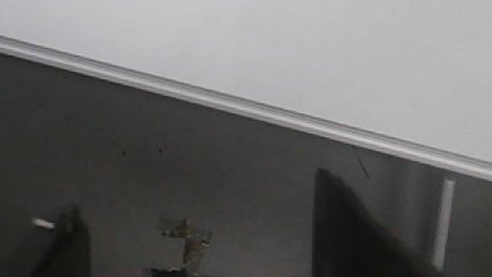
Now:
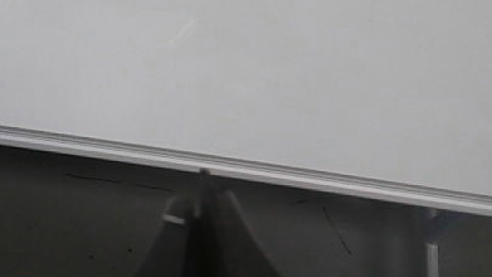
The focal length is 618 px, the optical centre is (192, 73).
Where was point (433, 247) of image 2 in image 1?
[450, 183]
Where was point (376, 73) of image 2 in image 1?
[428, 48]
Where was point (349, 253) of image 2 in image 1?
[367, 177]
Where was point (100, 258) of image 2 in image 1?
[131, 155]
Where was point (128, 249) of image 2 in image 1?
[158, 150]
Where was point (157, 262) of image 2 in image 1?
on the gripper
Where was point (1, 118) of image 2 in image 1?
[62, 45]
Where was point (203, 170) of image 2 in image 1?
[246, 113]
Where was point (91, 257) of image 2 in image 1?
[123, 153]
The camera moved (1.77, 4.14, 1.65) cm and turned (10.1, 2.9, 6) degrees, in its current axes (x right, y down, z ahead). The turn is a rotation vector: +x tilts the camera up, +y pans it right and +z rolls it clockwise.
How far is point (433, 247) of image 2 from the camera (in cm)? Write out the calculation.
In image 1: (450, 183)
Lens distortion: small
Corrected for the turn = (450, 183) rotated by (-10.1, -2.9, -6) degrees = (440, 269)
Disparity in y = 269 - 247 = 22 px
Pixels from centre = 269 - 73 = 196 px
Depth = (focal length * move down - pixels from centre * move ahead) / disparity = (618 * 4.14 - 196 * 1.65) / 22 = (2558.52 - 323.4) / 22 = 2235.12 / 22 = 101.6 cm
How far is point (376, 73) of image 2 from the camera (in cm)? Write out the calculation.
In image 1: (428, 48)
Lens distortion: small
Corrected for the turn = (428, 48) rotated by (-10.1, -2.9, -6) degrees = (396, 134)
Disparity in y = 134 - 73 = 61 px
Pixels from centre = 134 - 73 = 61 px
Depth = (focal length * move down - pixels from centre * move ahead) / disparity = (618 * 4.14 - 61 * 1.65) / 61 = (2558.52 - 100.65) / 61 = 2457.87 / 61 = 40.3 cm
